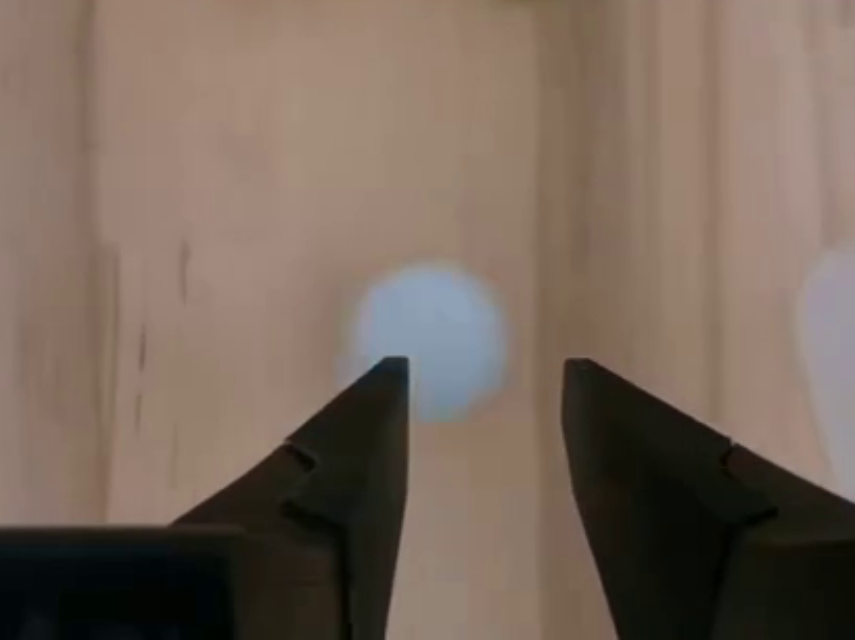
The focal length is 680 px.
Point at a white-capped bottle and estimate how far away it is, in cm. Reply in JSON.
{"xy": [429, 339], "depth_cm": 17.7}
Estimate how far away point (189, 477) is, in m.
0.170
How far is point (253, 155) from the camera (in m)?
0.174
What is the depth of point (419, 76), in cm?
18.0
